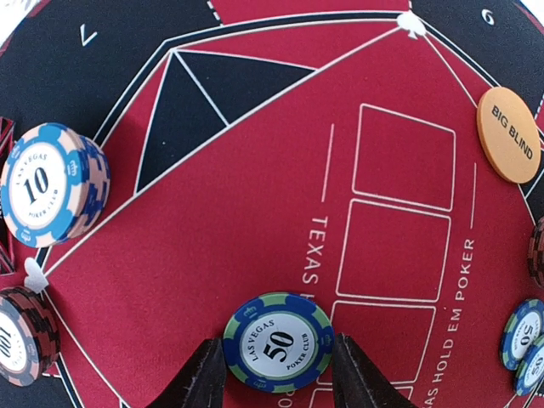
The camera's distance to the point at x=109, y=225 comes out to 95 mm.
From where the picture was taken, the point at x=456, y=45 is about 110 mm away.
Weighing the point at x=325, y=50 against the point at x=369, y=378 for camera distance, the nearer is the point at x=369, y=378.
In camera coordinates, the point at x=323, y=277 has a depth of 98 mm.
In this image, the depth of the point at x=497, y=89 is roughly 106 mm.
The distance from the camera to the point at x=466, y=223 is 103 mm.
